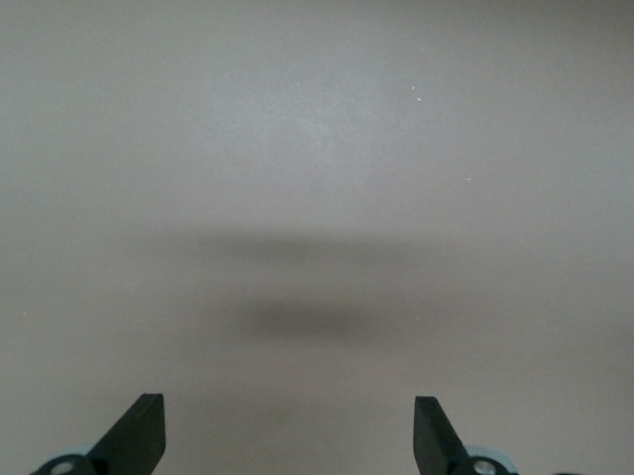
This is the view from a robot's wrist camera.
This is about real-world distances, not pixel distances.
Calculate the distance from the spot at (336, 204) to the spot at (452, 243).
Answer: approx. 13.4 centimeters
How far away does the spot at (105, 321) sit from the point where this was shot?
Answer: approx. 46.8 centimeters
I want to know how far the spot at (579, 230) is from the camera.
Answer: approx. 45.9 centimeters
What's the depth to the spot at (112, 142)?
Answer: approx. 44.1 centimeters
For this image, determine the depth of the spot at (452, 243).
Answer: approx. 46.1 centimeters
